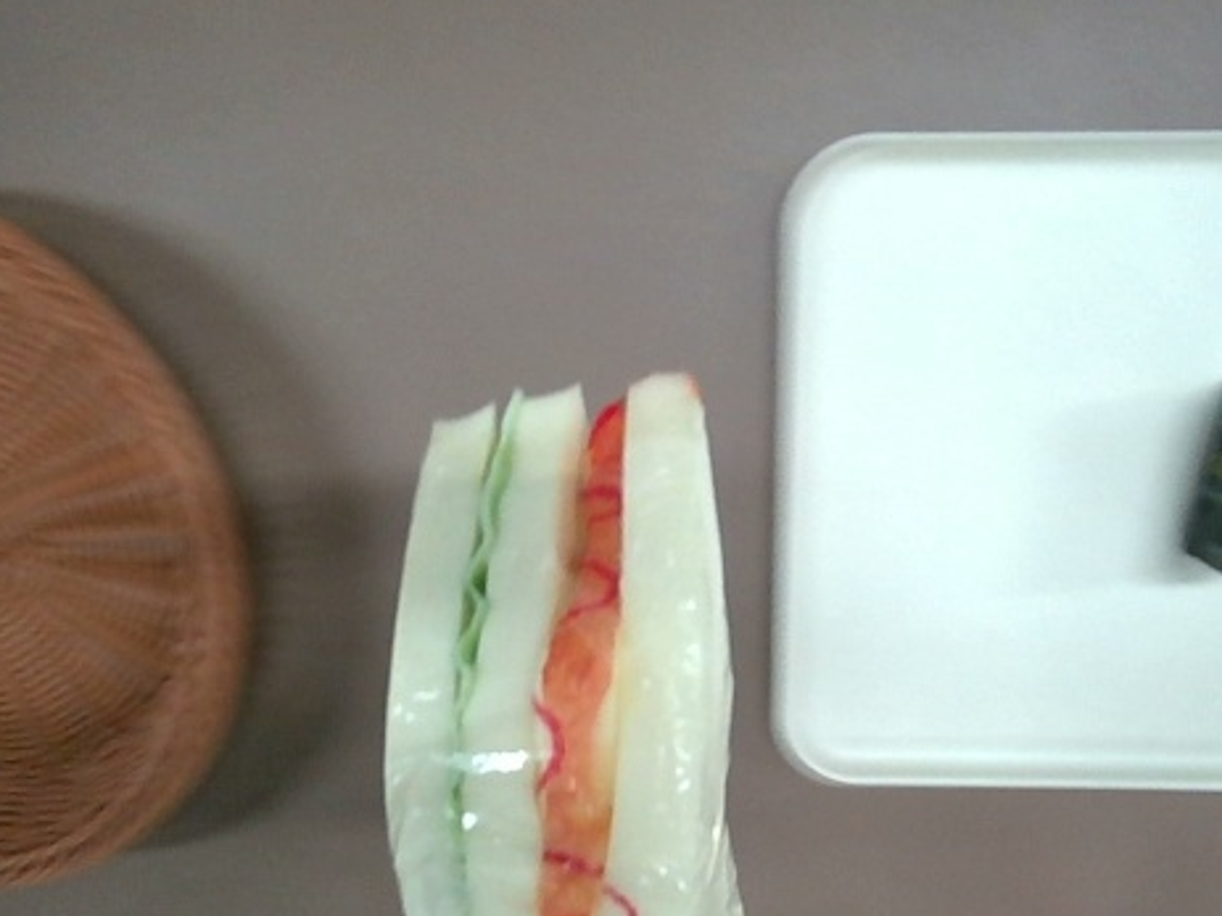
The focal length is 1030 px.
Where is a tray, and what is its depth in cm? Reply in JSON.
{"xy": [998, 442], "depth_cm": 41.5}
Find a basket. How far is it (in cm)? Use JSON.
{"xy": [25, 534], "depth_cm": 43.4}
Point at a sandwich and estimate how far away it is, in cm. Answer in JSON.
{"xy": [563, 732], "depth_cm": 13.1}
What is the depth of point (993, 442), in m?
0.415
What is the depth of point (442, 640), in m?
0.138
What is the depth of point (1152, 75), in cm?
37.7
